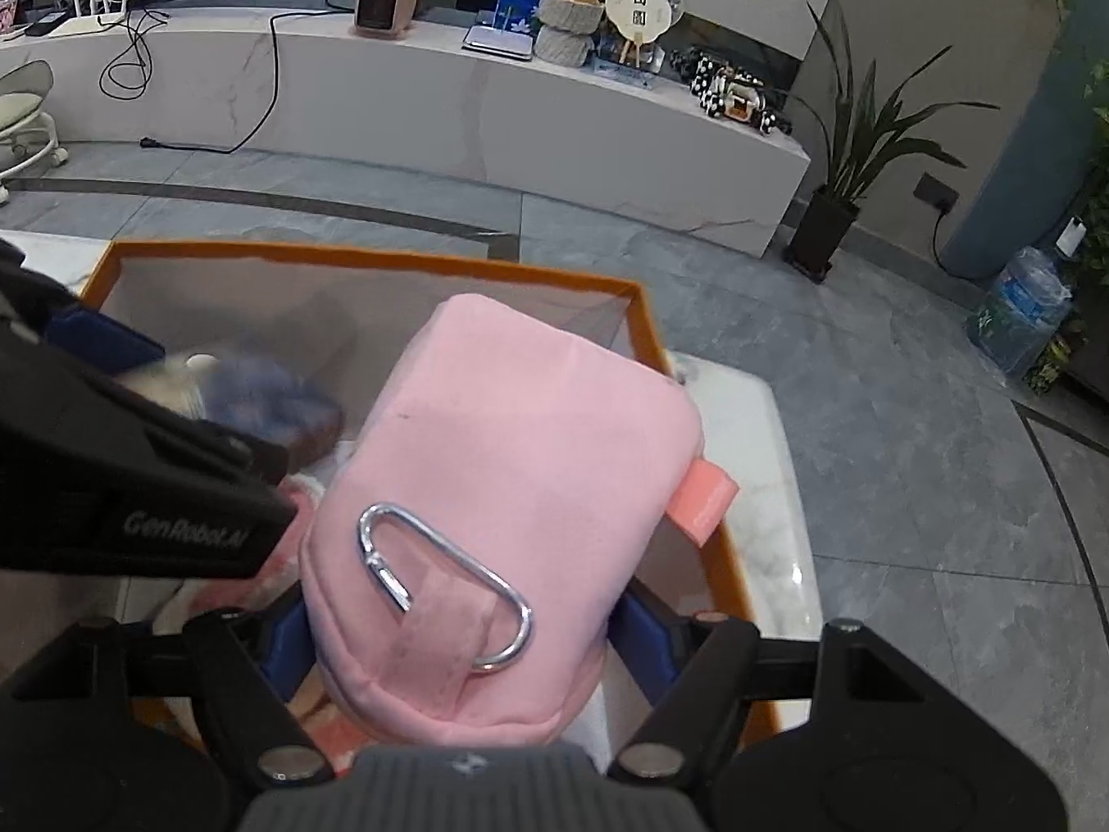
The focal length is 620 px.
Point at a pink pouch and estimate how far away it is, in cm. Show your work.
Position in the image: (507, 495)
Edges: (339, 470), (615, 602)
Apparent size = √((615 - 339)² + (602 - 470)²) = 306 px
True size ≈ 6.5 cm
Depth = focal length · true size / apparent size = 620 · 6.5 / 306 = 13.2 cm
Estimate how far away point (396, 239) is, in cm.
113.0
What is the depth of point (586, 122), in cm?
118.8
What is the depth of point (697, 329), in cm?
112.9
